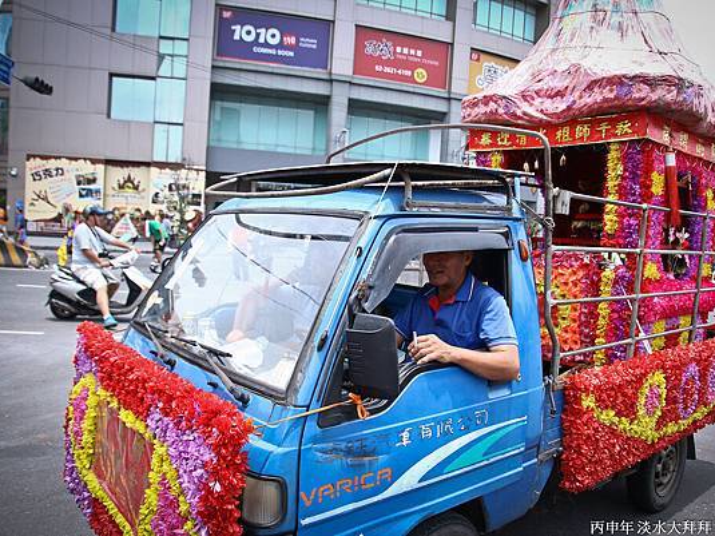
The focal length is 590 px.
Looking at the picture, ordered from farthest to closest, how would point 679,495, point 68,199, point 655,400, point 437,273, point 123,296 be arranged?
point 68,199 → point 123,296 → point 679,495 → point 655,400 → point 437,273

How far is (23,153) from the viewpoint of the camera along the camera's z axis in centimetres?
2898

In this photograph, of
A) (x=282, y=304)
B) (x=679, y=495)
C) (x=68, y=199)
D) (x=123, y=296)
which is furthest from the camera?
(x=68, y=199)

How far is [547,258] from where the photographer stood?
2.98 metres

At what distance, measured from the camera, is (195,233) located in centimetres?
308

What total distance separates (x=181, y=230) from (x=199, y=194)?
222 cm

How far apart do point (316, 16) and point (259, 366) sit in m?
31.1

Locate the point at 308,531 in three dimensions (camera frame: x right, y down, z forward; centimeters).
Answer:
(-16, 86, 194)

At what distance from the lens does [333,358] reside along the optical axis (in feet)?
6.82

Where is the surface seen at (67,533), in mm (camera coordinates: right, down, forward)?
(-1604, 1472, 3307)

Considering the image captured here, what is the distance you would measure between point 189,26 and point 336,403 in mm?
30610

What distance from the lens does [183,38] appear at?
28987 millimetres

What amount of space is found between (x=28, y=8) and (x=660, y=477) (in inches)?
1318

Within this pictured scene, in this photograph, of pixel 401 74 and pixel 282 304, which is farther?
pixel 401 74

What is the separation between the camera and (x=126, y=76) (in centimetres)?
2913

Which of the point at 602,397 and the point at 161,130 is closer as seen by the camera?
the point at 602,397

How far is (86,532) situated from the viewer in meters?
3.34

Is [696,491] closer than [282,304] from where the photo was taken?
No

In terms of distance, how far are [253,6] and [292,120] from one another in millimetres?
6021

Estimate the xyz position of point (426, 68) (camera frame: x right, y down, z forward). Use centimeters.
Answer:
(385, -1102, 3264)

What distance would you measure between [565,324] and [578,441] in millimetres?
1392

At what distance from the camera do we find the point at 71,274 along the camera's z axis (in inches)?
349

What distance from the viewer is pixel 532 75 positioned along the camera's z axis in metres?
5.51
